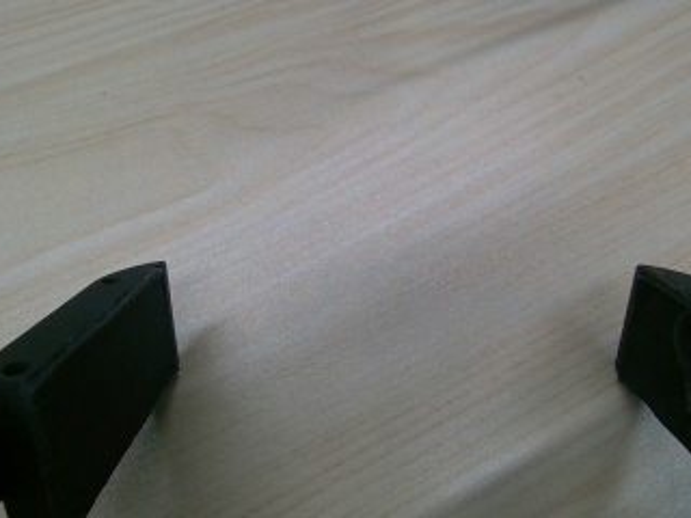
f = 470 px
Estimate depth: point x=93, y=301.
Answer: 0.072 m.
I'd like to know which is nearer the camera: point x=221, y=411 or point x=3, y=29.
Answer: Point x=221, y=411.
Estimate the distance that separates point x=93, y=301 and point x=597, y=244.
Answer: 0.108 m.
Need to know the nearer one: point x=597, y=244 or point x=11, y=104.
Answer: Point x=597, y=244.
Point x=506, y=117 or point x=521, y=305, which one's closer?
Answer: Point x=521, y=305.
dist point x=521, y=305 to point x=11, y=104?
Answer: 0.149 m.
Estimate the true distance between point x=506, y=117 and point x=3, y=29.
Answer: 0.157 m.
